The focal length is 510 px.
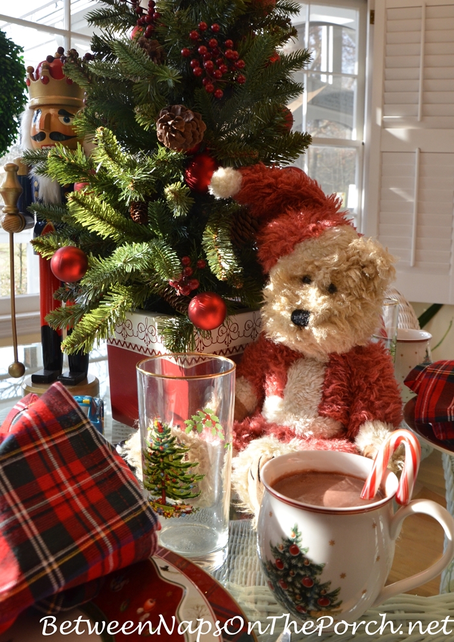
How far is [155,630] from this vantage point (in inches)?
9.0

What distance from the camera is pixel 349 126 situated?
246 centimetres

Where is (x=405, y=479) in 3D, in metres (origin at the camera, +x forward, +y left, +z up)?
(0.31, -0.11, -0.10)

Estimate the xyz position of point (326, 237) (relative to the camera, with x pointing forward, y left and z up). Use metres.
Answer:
(0.53, -0.10, 0.09)

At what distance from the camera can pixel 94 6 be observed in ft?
5.24

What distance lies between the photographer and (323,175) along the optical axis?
248 cm

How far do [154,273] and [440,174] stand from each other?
195 cm

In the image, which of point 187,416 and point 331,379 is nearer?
point 187,416

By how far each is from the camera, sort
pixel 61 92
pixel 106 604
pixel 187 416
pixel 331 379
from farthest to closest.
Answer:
pixel 61 92 > pixel 331 379 > pixel 187 416 > pixel 106 604

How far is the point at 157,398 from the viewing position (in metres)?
0.38

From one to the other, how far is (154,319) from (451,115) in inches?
78.1

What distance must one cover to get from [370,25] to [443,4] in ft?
1.05

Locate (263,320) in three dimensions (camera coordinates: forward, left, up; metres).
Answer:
(0.57, -0.04, 0.00)

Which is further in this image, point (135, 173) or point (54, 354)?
point (54, 354)

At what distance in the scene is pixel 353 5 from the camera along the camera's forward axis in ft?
7.74

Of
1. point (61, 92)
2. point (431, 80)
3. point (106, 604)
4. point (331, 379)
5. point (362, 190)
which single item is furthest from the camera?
point (362, 190)

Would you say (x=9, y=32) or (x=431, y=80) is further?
(x=431, y=80)

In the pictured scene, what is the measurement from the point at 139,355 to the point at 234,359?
12cm

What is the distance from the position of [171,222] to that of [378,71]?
6.45ft

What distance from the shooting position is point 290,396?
56 centimetres

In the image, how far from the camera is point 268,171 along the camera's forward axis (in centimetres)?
57

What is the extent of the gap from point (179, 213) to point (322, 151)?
2066 mm

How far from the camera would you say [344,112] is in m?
2.45
